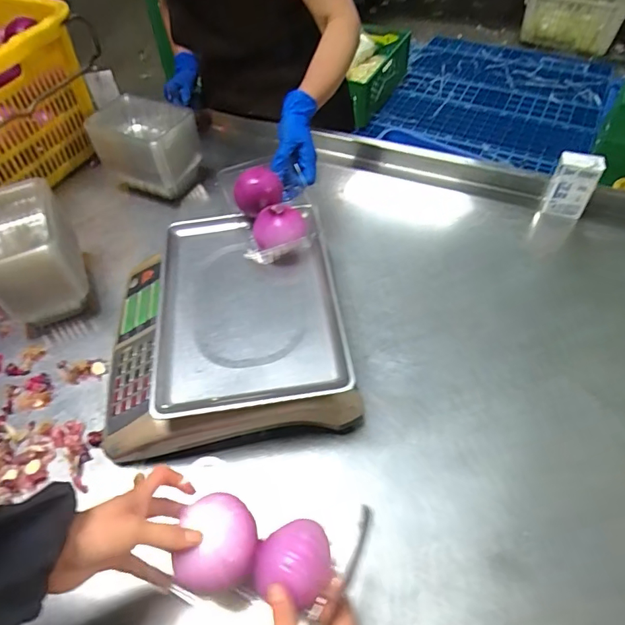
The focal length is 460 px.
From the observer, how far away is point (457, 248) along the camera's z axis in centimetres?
83.6

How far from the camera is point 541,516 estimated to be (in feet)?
1.851

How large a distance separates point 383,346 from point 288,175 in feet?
1.019

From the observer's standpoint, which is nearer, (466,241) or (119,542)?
(119,542)

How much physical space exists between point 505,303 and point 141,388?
566 mm

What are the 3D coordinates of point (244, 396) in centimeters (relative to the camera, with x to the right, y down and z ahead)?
(-8.2, 10.1, 55.4)

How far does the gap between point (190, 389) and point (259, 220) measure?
259 millimetres

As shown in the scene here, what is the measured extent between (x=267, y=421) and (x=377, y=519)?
7.02 inches

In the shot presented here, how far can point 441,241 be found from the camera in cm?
85.0

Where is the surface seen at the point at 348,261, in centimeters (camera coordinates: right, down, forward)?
(6.3, -9.0, 80.4)

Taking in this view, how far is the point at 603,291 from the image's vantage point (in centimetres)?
76.0

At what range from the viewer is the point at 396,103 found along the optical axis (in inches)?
81.71

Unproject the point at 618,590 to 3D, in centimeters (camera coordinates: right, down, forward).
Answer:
(33.4, 30.3, 51.4)

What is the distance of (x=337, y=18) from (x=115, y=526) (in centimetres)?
77.7

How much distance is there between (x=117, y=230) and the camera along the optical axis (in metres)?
0.925

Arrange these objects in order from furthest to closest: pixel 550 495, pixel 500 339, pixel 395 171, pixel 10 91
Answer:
pixel 395 171 > pixel 10 91 > pixel 500 339 > pixel 550 495

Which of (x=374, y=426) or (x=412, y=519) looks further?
(x=374, y=426)

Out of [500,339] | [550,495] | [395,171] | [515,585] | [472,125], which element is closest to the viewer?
[515,585]

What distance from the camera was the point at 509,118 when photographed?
2015 millimetres

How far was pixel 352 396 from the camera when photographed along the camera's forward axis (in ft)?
1.901

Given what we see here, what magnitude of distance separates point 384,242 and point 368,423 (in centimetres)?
35.5

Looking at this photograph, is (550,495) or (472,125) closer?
(550,495)

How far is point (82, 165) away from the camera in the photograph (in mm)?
969
